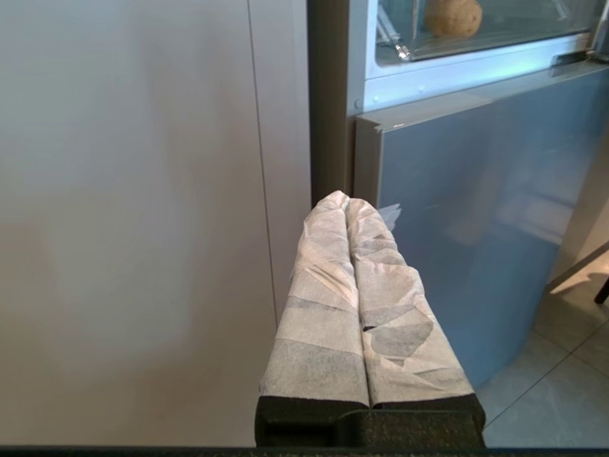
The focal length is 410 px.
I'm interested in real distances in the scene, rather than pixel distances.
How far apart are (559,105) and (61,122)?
0.693 m

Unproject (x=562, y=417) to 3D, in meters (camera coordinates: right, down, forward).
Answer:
(0.643, 0.473, 1.020)

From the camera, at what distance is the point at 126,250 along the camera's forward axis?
431 mm

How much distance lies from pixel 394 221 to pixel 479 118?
179 mm

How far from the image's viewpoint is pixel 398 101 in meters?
0.543

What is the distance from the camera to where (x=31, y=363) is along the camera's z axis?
421 mm

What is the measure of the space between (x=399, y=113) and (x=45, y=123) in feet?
1.214

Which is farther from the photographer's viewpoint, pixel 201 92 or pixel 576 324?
pixel 576 324

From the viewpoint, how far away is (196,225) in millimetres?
469

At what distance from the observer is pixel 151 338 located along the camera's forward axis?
497 millimetres

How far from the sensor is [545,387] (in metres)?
1.090

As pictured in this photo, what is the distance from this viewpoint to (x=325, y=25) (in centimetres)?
46.4

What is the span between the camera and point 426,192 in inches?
21.63

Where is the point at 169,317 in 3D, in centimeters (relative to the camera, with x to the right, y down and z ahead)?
(-16.3, 10.7, 49.9)

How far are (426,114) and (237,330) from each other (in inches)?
14.85

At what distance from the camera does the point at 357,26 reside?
45.9 cm

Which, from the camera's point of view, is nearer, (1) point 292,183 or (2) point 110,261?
(2) point 110,261

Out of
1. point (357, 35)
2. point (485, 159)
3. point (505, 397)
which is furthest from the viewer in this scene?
point (505, 397)

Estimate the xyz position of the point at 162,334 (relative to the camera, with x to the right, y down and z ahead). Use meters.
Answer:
(-0.174, 0.129, 0.504)

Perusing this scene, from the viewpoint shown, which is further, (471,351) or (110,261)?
(471,351)

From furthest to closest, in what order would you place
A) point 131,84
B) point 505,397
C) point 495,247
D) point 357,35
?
point 505,397
point 495,247
point 357,35
point 131,84

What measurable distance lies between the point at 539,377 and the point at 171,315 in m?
1.054

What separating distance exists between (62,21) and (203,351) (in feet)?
1.331
